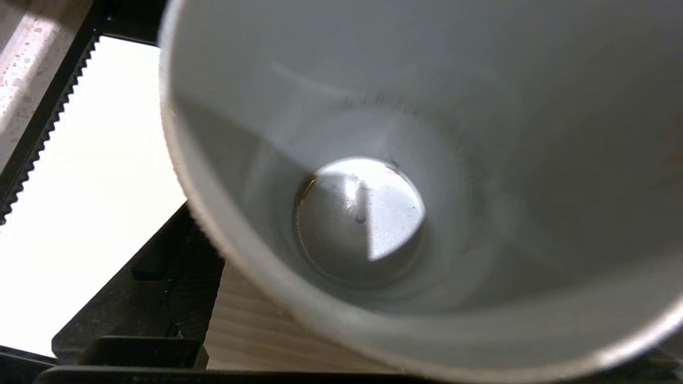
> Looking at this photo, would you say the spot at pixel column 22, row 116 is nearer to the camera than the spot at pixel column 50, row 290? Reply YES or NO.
NO
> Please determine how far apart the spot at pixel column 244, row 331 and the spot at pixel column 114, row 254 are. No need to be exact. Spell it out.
seven centimetres
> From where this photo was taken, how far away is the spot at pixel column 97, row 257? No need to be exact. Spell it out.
fifteen centimetres
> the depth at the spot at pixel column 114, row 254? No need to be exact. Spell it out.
fifteen centimetres
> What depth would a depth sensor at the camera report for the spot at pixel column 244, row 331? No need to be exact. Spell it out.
fourteen centimetres
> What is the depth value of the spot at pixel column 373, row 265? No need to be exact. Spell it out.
sixteen centimetres
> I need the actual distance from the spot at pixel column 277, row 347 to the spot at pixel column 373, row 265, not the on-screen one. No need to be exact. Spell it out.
five centimetres
